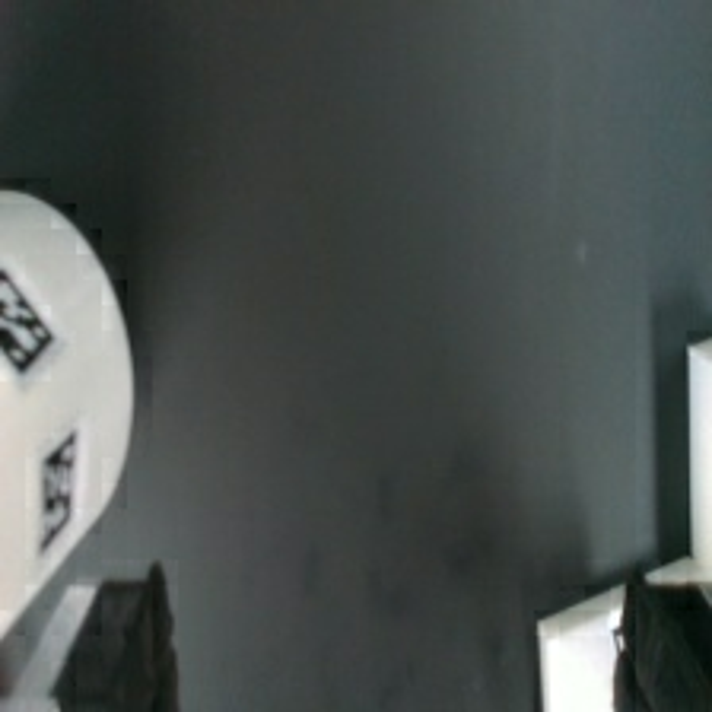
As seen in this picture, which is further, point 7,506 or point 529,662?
point 529,662

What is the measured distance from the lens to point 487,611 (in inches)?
10.16

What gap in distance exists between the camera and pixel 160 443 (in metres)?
0.223

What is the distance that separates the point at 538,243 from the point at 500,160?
29mm

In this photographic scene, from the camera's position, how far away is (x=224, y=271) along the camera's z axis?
217 millimetres

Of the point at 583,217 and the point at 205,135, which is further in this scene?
the point at 583,217

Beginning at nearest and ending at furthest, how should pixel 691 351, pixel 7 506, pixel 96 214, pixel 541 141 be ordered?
pixel 7 506 < pixel 96 214 < pixel 541 141 < pixel 691 351

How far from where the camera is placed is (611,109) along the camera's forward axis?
231mm

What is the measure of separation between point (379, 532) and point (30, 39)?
188mm

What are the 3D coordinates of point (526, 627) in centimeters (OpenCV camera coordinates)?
(8.6, 8.1, 26.3)

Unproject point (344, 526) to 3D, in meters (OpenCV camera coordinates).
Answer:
(-0.008, 0.048, 0.241)

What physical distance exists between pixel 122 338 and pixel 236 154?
0.208 feet

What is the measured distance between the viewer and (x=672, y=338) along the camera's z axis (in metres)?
0.251

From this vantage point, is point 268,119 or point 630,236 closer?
point 268,119

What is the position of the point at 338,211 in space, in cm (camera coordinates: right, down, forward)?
(-1.0, -3.4, 22.0)

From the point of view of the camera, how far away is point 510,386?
0.796 feet

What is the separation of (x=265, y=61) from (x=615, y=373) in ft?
0.609

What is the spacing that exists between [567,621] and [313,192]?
0.577ft

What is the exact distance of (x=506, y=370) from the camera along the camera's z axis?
0.792 ft

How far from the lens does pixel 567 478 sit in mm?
254

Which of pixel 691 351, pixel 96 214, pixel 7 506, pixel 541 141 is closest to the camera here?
pixel 7 506

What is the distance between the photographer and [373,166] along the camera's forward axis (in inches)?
8.65

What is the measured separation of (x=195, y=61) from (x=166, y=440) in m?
0.092
